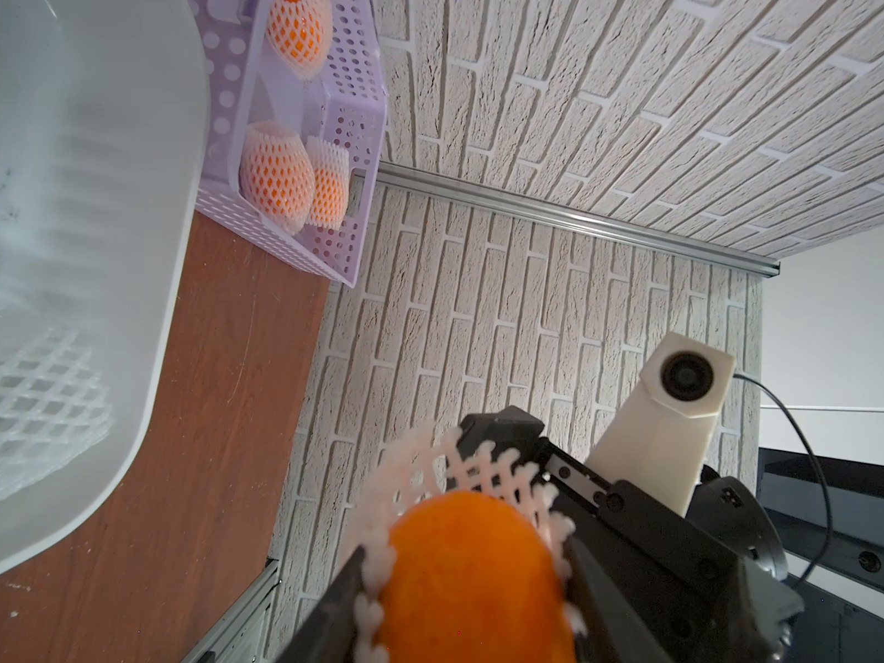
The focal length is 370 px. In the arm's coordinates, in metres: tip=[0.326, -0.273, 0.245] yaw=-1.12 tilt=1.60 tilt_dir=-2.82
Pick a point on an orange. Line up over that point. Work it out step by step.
Orange: pixel (474, 579)
Where the gripper would land: (371, 542)
Offset right in the picture ≈ 0.016 m
Offset up in the picture ≈ 0.013 m (measured in the arm's xy plane; from this camera angle, the point appears below the landing spot)
Picture right, in the arm's axes = (cos(yaw), sin(yaw)) = (cos(-1.12), sin(-1.12)) = (0.436, -0.900)
Picture up, in the arm's axes = (-sin(yaw), cos(yaw)) = (0.900, 0.436)
Move = offset right * picture right + offset up * picture up = 0.016 * (0.436, -0.900) + 0.013 * (0.900, 0.436) = (0.019, -0.009) m
New position = tip + move = (0.326, -0.273) + (0.019, -0.009) = (0.345, -0.282) m
Distance to move = sqrt(0.019^2 + (-0.009)^2) = 0.021 m
Lined up before moving (within 0.02 m)? 0.021 >= 0.02, so no
